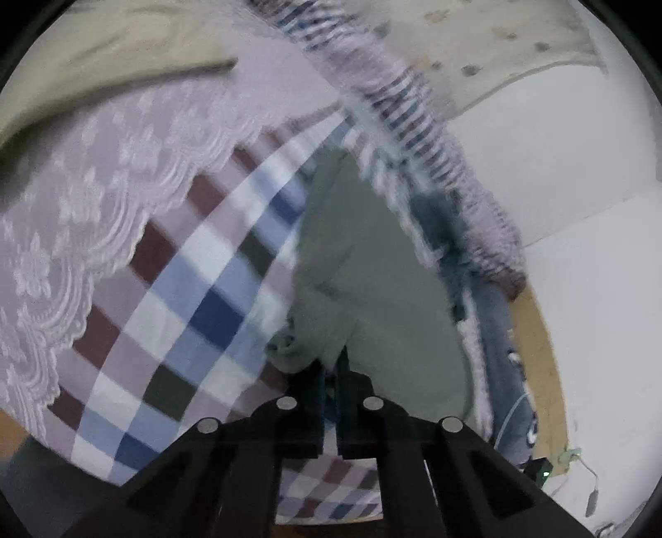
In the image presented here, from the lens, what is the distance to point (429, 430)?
0.072 m

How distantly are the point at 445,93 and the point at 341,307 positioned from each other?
1.358 meters

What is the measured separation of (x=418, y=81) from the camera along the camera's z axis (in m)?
0.696

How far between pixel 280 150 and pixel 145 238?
0.437ft

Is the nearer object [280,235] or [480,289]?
[280,235]

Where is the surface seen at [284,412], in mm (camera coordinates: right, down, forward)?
(-14, 42, 78)

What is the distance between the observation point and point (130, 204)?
87 mm

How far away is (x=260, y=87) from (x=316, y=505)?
0.371 m

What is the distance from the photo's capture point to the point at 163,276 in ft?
0.323

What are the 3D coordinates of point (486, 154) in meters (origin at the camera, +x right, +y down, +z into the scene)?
(0.895, -0.735, 1.070)

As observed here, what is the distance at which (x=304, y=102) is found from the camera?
1.059 feet

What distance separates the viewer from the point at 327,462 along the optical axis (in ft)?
0.499

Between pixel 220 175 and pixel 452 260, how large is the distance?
0.580 meters

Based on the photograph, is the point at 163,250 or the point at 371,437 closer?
the point at 371,437

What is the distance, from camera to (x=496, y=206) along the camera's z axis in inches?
44.30

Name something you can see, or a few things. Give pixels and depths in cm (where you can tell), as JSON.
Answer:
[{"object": "grey-green garment", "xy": [364, 265]}, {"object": "checked bed", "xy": [198, 298], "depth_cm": 11.1}]

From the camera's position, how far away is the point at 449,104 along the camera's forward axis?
93.4 centimetres

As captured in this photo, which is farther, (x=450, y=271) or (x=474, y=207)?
(x=474, y=207)
